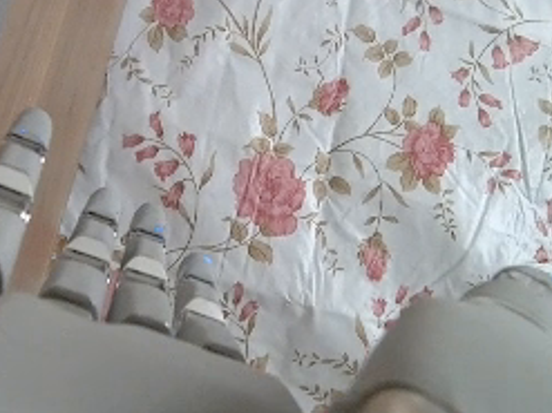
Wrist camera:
Q1. what is distance of point 300,271 to the camera
Answer in inches. Roughly is fine. Leave out the unit.
A1. 21

Q2. Point 358,264 is how far from the camera? Answer in inches. Roughly is fine. Leave out the unit.
A2. 22

Q3. From point 463,114, how far is point 72,166? Answer in inches. Roughly is fine. Leave out the unit.
A3. 17

Q4. What's the camera depth reading for point 501,130? Answer in inches. Roughly is fine. Leave out the unit.
A4. 23

Q5. Between point 72,166 and point 463,114, which is at greater depth?
A5. point 463,114

Q6. is point 334,146 closer than 30 inches to the camera
Write 1 for yes and 0 for no.
A6. 1

Q7. how far away is point 479,197 from point 334,146
Answer in inches. Roughly is fine. Leave out the unit.
A7. 6

Q8. depth of point 479,197
Answer in inches. Roughly is fine. Leave out the unit.
A8. 23

